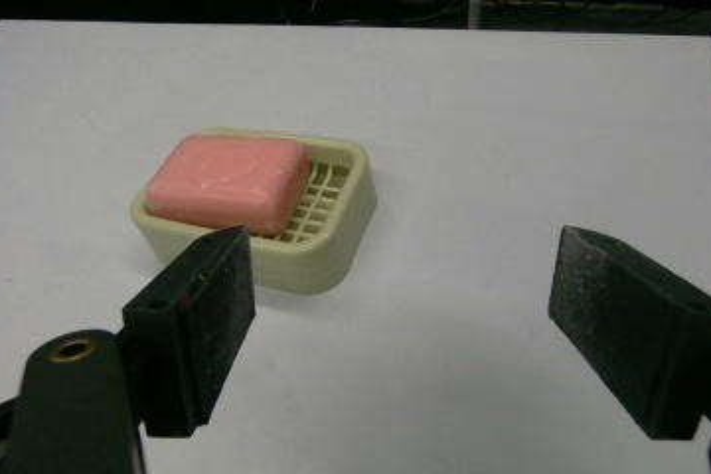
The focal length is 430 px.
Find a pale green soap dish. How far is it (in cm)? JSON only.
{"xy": [301, 259], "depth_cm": 20.1}
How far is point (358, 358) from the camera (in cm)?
19.5
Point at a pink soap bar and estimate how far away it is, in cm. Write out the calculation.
Pixel: (230, 180)
Endpoints: (151, 181), (303, 187)
Size in the image = √((303 - 151)² + (187 - 181)²) = 152 px
Actual size ≈ 7.9 cm
Distance = focal length · actual size / size in the image = 430 · 7.9 / 152 = 22.3 cm
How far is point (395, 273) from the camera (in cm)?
22.2
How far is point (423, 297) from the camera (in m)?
0.211
